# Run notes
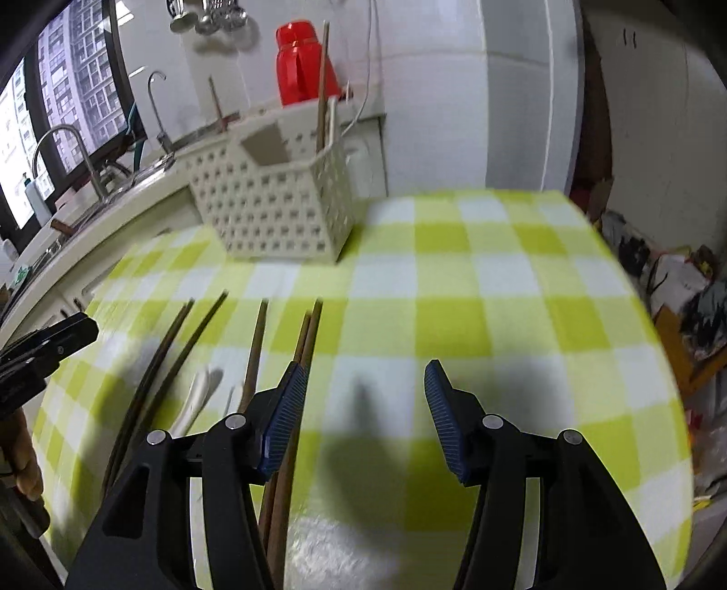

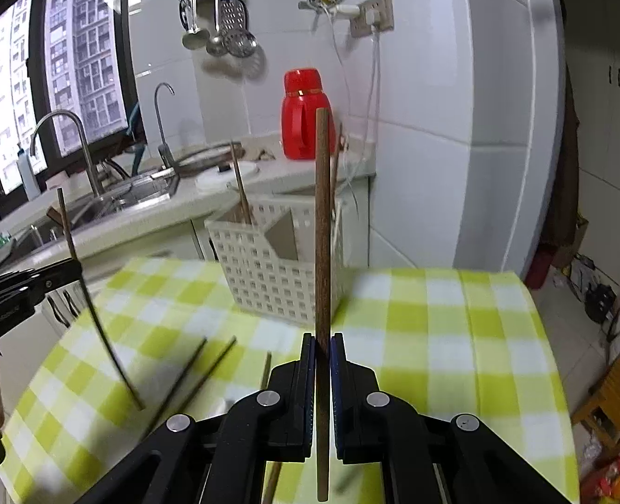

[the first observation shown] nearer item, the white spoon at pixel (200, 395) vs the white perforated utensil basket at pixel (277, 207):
white spoon
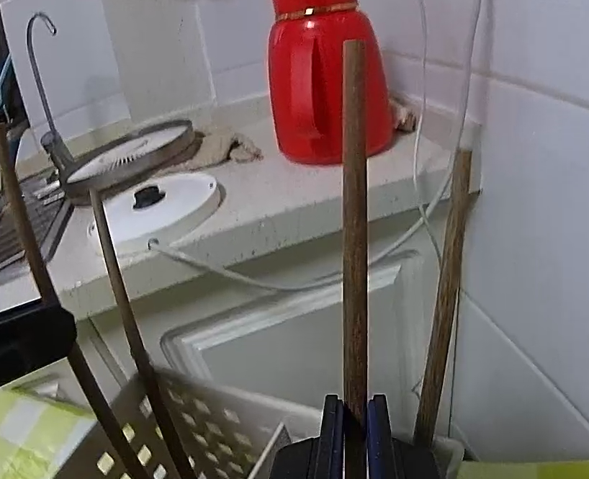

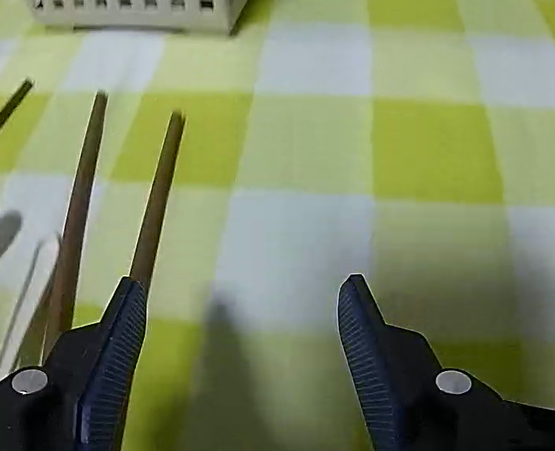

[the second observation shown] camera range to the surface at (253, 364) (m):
0.326
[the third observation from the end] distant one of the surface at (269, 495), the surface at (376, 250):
surface at (376, 250)
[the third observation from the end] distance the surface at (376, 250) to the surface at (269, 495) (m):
0.687
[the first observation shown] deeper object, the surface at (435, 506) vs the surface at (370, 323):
surface at (370, 323)
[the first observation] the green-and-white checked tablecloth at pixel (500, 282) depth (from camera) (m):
0.226
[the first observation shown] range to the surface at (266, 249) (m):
0.277
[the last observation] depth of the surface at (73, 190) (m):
0.201
